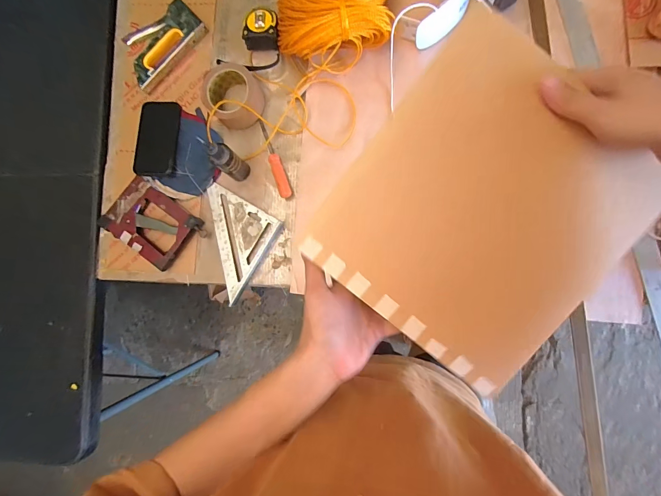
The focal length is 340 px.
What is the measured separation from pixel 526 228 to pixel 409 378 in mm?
255

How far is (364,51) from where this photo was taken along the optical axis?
24.62 inches

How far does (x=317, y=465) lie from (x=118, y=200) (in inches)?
24.37

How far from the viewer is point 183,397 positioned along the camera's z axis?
144.2cm

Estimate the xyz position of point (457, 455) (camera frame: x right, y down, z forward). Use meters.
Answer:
(0.125, 0.203, 0.321)

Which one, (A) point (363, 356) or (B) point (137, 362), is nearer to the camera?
(A) point (363, 356)

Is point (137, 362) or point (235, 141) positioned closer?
point (235, 141)

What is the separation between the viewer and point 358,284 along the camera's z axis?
328 millimetres

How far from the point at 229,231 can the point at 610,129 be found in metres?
0.570

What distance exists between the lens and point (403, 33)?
1.940 ft

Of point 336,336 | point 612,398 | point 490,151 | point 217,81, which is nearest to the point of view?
point 336,336

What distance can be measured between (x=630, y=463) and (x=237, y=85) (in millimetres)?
1837

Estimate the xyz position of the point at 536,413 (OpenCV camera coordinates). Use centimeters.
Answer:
(79.5, 64.0, 125.6)

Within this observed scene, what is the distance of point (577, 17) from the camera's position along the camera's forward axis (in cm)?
59.1

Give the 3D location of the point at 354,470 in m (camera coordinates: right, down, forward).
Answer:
(0.021, 0.196, 0.290)

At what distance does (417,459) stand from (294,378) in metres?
0.133

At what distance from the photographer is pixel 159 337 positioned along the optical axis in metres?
1.473

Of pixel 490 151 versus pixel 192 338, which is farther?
pixel 192 338

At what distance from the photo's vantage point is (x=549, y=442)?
4.034 feet

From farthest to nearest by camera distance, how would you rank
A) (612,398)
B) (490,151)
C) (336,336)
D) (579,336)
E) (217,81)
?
(612,398), (217,81), (579,336), (490,151), (336,336)

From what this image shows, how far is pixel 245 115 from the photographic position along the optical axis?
25.01 inches

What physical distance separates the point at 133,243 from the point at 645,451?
1815 millimetres

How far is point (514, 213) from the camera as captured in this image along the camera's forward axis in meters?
0.367
